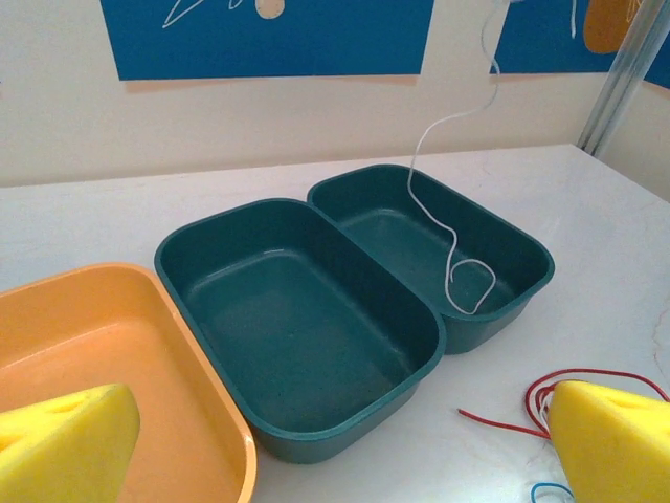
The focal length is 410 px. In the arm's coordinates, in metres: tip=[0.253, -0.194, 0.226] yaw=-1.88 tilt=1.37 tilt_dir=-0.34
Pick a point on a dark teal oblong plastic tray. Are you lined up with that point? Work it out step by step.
Dark teal oblong plastic tray: at (317, 341)
Where the gripper would land if lowered straight down: below the picture
Offset right in the picture ~ 0.001 m
Offset up in the picture ~ 0.193 m
Picture right, in the arm's axes = (cos(yaw), sin(yaw)) = (cos(-1.88), sin(-1.88)) = (-0.304, -0.953)
Picture up, in the arm's axes = (-sin(yaw), cos(yaw)) = (0.953, -0.304)
Move = offset right * picture right + offset up * picture up = 0.001 * (-0.304, -0.953) + 0.193 * (0.953, -0.304) = (0.184, -0.060) m
Goal = tip + move = (0.253, -0.194) + (0.184, -0.060) = (0.437, -0.254) m
Length of the move = sqrt(0.184**2 + (-0.060)**2) = 0.194 m
Lined up (within 0.02 m)? 0.194 >= 0.02, so no
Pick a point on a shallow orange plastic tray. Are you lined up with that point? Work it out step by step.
Shallow orange plastic tray: at (94, 325)
Where the gripper would land if lowered straight down: below the picture
Offset right in the picture ~ -0.191 m
Offset up in the picture ~ 0.189 m
Picture right, in the arm's axes = (cos(yaw), sin(yaw)) = (cos(-1.88), sin(-1.88)) = (-0.304, -0.953)
Picture up, in the arm's axes = (-sin(yaw), cos(yaw)) = (0.953, -0.304)
Move = offset right * picture right + offset up * picture up = -0.191 * (-0.304, -0.953) + 0.189 * (0.953, -0.304) = (0.238, 0.125) m
Goal = tip + move = (0.253, -0.194) + (0.238, 0.125) = (0.491, -0.069) m
Length of the move = sqrt(0.238**2 + 0.125**2) = 0.269 m
Lined up (within 0.02 m)? 0.269 >= 0.02, so no
